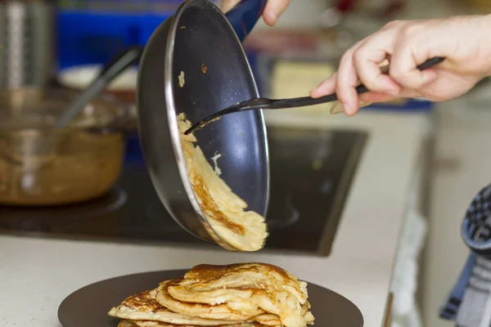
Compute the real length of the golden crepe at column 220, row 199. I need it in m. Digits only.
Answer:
0.17
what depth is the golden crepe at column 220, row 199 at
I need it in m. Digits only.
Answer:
1.35
